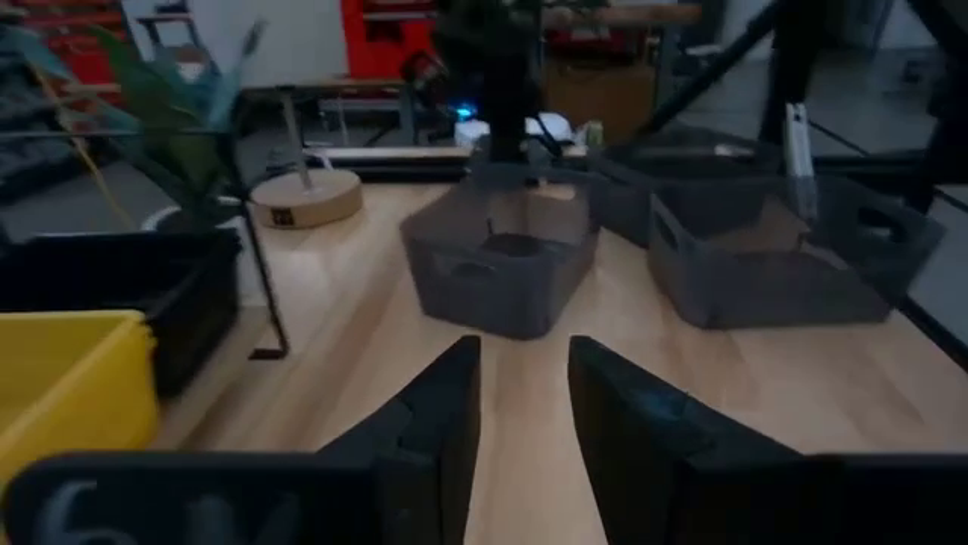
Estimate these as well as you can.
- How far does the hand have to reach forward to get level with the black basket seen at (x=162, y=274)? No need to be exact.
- 9 inches
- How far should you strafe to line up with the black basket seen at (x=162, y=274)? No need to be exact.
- left by 10 inches
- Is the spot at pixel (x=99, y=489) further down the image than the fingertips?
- yes
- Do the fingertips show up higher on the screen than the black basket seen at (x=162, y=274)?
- no
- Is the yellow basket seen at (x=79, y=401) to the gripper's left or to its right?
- left
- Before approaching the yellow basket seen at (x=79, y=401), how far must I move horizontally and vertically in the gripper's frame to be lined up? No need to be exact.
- left by 7 inches / down by 3 inches
